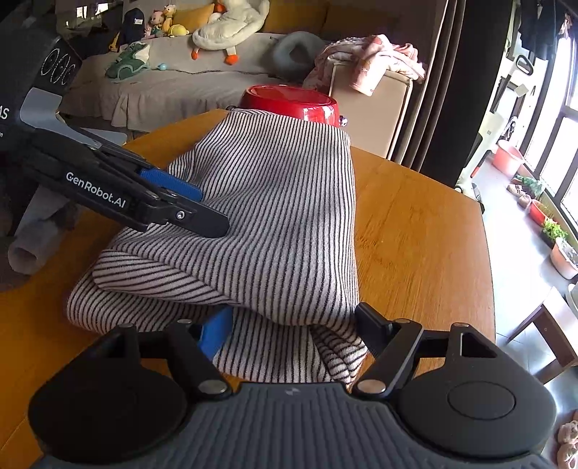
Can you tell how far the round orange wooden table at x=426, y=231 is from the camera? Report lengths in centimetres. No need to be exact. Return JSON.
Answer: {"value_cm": 28}
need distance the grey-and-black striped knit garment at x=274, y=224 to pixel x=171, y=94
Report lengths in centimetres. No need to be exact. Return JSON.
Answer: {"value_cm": 117}
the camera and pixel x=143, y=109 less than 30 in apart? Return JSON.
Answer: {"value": false}
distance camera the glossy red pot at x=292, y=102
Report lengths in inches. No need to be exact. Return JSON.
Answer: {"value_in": 20}
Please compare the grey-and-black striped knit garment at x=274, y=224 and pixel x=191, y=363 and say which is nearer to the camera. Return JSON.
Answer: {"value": "pixel x=191, y=363"}
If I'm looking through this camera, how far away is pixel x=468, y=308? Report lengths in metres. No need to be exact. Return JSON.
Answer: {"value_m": 0.21}
